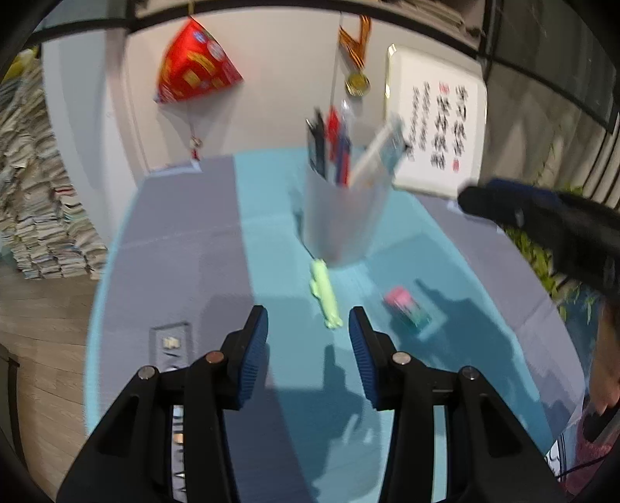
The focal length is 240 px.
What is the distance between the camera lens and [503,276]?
0.244 meters

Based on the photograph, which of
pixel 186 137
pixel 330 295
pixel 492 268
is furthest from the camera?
pixel 186 137

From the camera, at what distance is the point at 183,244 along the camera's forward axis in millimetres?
237

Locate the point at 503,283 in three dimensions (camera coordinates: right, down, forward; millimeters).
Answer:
(251, 41, 235)

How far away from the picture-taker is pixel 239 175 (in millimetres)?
337

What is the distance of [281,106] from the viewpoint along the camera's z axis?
51.3 cm

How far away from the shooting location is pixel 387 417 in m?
0.141

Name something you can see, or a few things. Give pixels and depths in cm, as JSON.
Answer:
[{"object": "striped ribbon", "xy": [354, 50], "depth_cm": 41.5}]

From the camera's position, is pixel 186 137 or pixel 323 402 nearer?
pixel 323 402

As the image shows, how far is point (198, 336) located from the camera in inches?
6.83

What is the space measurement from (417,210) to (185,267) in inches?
12.07

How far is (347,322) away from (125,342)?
20.4 cm

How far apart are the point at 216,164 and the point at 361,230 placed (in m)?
0.286

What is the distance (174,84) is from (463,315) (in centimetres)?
55.3

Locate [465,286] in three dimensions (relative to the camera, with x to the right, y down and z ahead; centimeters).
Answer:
(17.7, 3.9, 22.9)

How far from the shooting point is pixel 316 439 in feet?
0.423

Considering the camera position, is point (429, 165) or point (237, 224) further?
point (429, 165)

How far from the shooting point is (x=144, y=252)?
0.732 ft
